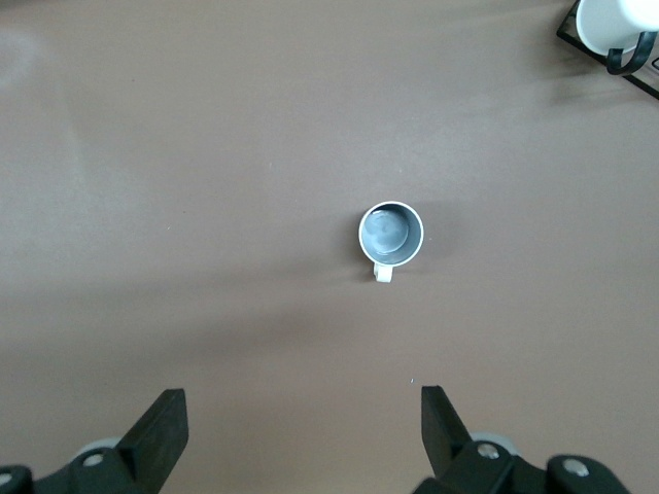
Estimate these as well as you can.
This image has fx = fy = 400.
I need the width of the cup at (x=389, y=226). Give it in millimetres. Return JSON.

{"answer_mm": 89}

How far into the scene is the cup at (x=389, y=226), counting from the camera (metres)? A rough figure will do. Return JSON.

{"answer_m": 0.60}

